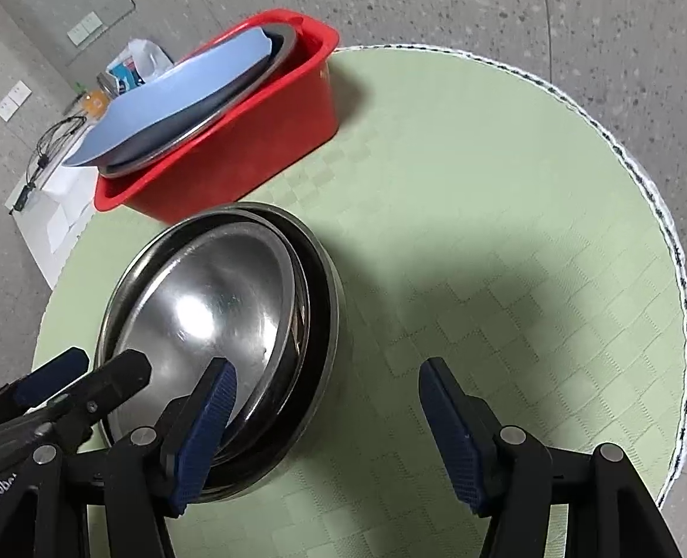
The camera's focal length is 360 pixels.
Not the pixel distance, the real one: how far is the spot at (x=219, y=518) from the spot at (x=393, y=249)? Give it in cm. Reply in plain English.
My estimate is 19.0cm.
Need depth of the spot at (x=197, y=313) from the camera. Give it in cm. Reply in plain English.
Looks like 18.7cm.
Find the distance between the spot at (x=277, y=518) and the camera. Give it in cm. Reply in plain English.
About 15.6cm.
